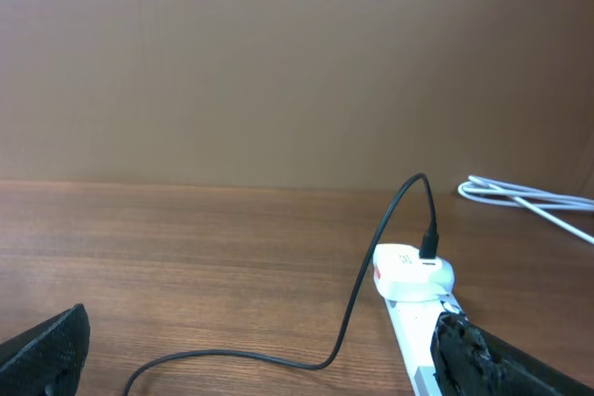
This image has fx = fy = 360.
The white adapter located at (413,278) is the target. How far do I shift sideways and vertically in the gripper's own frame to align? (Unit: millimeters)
It's 139 mm to the right and 135 mm down.
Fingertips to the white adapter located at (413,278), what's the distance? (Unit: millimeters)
Around 277 mm, I'd say.
